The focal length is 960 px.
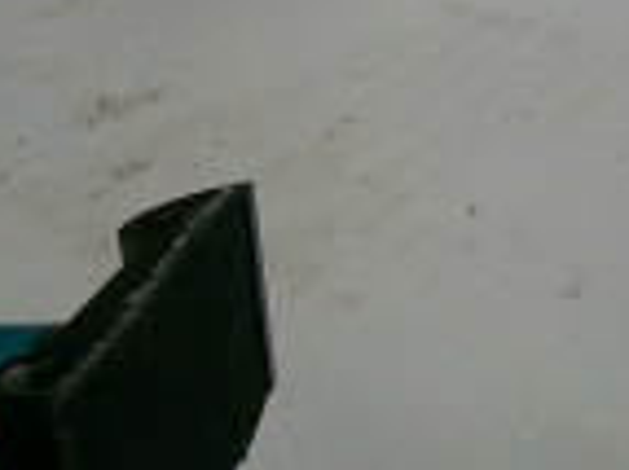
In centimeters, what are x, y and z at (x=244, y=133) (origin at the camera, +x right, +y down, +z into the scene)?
(-1.6, -2.4, 23.6)

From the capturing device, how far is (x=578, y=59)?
0.759 feet

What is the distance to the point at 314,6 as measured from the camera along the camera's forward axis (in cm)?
28.0

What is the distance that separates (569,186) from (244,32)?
0.12 meters

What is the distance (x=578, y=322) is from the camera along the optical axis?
166 millimetres

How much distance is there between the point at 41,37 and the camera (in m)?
0.30

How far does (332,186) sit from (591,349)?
0.242 ft

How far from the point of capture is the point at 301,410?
6.57 inches

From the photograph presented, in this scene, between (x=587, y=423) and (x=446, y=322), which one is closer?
(x=587, y=423)

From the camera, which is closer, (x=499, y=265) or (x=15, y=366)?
(x=15, y=366)

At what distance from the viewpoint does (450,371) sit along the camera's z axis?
0.542ft

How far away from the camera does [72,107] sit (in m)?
0.26

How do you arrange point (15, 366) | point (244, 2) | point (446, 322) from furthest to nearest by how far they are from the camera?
1. point (244, 2)
2. point (446, 322)
3. point (15, 366)

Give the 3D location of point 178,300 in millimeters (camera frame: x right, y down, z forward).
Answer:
(-11, 5, 85)

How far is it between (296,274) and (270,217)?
0.065 feet

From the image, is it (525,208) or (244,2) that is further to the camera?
(244,2)

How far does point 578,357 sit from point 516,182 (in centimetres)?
5.1

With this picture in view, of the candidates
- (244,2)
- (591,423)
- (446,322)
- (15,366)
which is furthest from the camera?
(244,2)

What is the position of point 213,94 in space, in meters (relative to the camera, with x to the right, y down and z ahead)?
(-0.024, -0.036, 0.253)

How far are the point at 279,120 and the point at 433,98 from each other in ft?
0.12

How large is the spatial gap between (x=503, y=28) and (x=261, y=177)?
0.262ft

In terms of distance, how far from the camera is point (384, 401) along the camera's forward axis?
0.16 m

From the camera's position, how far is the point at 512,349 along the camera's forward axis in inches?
6.53
